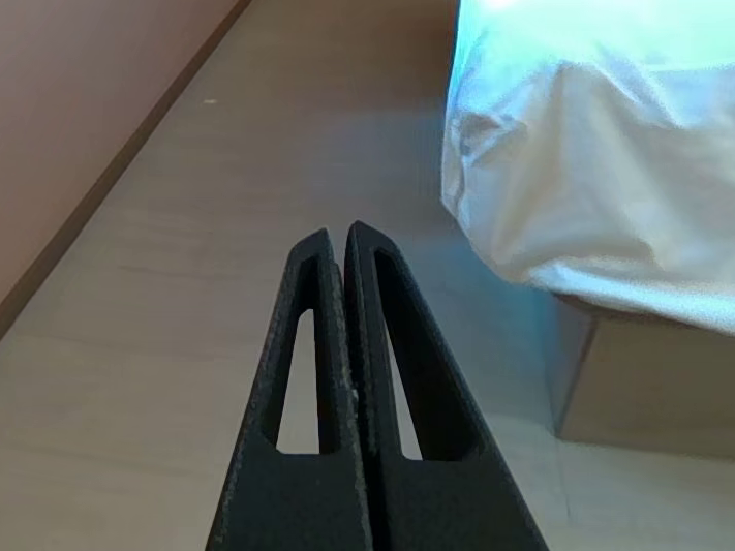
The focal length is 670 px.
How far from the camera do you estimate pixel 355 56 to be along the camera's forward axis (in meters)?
2.102

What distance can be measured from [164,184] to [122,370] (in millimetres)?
564

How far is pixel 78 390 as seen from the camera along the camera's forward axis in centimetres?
97.2

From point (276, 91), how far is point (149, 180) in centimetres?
56.5

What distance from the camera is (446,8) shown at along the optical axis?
2.528 metres

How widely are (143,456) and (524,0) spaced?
72.4cm

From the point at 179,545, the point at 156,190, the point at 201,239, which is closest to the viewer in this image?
the point at 179,545

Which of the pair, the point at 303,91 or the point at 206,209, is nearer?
the point at 206,209

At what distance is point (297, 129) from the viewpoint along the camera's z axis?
1.695m

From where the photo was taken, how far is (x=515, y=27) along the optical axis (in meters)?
0.663

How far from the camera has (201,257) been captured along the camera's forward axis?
1246 mm

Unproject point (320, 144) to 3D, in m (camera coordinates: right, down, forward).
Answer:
(-0.117, -0.320, 1.640)

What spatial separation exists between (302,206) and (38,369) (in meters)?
0.633

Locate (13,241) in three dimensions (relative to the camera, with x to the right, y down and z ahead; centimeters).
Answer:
(-59.7, -5.8, 107.1)

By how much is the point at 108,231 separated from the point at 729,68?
106.7 cm

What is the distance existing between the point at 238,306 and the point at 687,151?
735 mm

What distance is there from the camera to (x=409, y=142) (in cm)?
167.2

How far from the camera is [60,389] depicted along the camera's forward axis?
0.968m

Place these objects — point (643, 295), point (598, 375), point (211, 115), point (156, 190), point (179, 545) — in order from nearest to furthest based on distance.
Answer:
point (643, 295) < point (179, 545) < point (598, 375) < point (156, 190) < point (211, 115)

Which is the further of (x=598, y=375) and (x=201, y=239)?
(x=201, y=239)

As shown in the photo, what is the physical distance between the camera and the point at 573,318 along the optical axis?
91.2 centimetres

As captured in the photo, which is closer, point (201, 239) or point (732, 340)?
point (732, 340)

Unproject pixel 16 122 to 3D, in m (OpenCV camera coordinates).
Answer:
(-0.581, -0.254, 1.048)
